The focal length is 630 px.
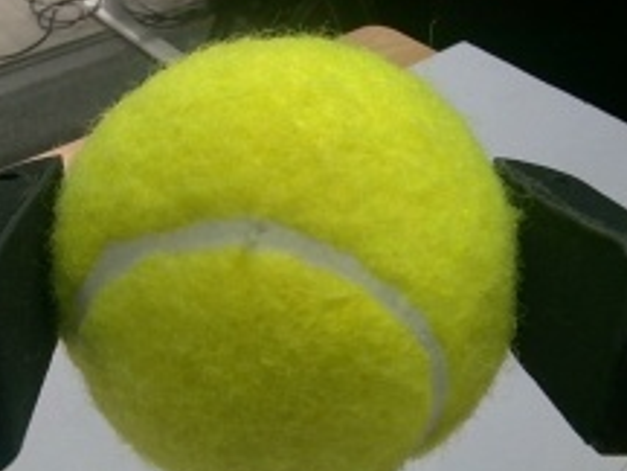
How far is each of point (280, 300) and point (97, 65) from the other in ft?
6.218

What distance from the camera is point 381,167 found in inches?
3.16

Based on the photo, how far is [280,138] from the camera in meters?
0.078

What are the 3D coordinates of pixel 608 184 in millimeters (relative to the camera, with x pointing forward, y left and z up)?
(481, -209, 36)

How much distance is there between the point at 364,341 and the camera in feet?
0.256

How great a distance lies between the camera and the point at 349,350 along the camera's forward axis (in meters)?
0.078

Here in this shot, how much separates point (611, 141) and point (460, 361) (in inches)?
19.43

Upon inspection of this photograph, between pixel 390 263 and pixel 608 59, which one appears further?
pixel 608 59

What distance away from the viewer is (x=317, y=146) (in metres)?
0.079

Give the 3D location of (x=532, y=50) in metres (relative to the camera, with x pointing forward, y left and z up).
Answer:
(1.354, -0.440, 0.374)

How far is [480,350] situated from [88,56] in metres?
1.946

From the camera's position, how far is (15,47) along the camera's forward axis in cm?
180.3

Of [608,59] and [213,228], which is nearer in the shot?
[213,228]

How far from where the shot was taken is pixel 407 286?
80 millimetres

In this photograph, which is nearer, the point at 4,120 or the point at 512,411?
the point at 512,411

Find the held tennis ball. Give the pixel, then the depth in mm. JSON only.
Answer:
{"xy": [280, 263], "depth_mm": 76}

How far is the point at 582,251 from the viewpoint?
91 millimetres

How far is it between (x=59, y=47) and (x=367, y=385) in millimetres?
2001
